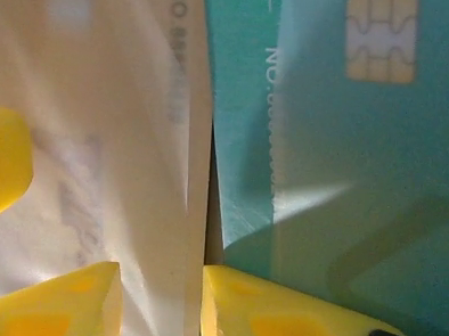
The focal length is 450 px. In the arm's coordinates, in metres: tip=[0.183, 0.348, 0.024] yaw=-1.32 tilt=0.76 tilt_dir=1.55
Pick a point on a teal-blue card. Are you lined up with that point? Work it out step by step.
Teal-blue card: pixel (393, 218)
Where the gripper would land if lowered vertically: (162, 286)
Error right in the picture ≈ 0.041 m
Error up in the picture ≈ 0.028 m
Picture right, in the arm's axes = (cos(yaw), sin(yaw)) = (cos(-1.32), sin(-1.32)) = (0.248, -0.969)
Picture up, in the arm's axes = (-sin(yaw), cos(yaw)) = (0.969, 0.248)
Move = error right * picture right + error up * picture up = 0.041 * (0.248, -0.969) + 0.028 * (0.969, 0.248) = (0.037, -0.033) m
New position = tip + move = (0.183, 0.348) + (0.037, -0.033) = (0.220, 0.315) m
Distance to move = sqrt(0.037^2 + (-0.033)^2) = 0.050 m
Lined up (within 0.02 m)? 0.050 >= 0.02, so no
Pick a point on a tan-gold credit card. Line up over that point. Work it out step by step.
Tan-gold credit card: pixel (84, 40)
Where the gripper would land if lowered vertically: (162, 286)
Error right in the picture ≈ -0.012 m
Error up in the picture ≈ 0.051 m
Picture right, in the arm's axes = (cos(yaw), sin(yaw)) = (cos(-1.32), sin(-1.32)) = (0.248, -0.969)
Picture up, in the arm's axes = (-sin(yaw), cos(yaw)) = (0.969, 0.248)
Move = error right * picture right + error up * picture up = -0.012 * (0.248, -0.969) + 0.051 * (0.969, 0.248) = (0.046, 0.024) m
New position = tip + move = (0.183, 0.348) + (0.046, 0.024) = (0.229, 0.372) m
Distance to move = sqrt(0.046^2 + 0.024^2) = 0.052 m
Lined up already (within 0.02 m)? 0.052 >= 0.02, so no
